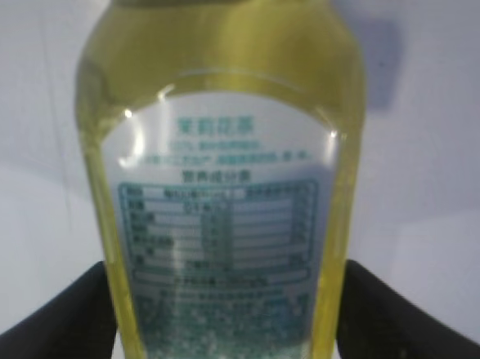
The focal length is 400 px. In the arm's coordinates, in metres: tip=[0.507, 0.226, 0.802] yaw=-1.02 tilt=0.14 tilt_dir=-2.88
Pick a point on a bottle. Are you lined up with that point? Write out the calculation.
Bottle: pixel (221, 106)
Going straight down, the gripper lands at: (225, 288)
Gap right in the image ≈ -0.002 m
Gap up in the image ≈ 0.064 m
Image right, in the arm's axes = (cos(yaw), sin(yaw)) = (cos(-1.02), sin(-1.02)) = (0.523, -0.852)
Image up, in the arm's axes = (-sin(yaw), cos(yaw)) = (0.852, 0.523)
Move = gap right × image right + gap up × image up = -0.002 × (0.523, -0.852) + 0.064 × (0.852, 0.523) = (0.053, 0.035) m
Target = tip + move = (0.507, 0.226) + (0.053, 0.035) = (0.560, 0.261) m
Length of the move = √(0.053² + 0.035²) = 0.064 m
Lined up (within 0.02 m)? 0.064 ≥ 0.02, so no
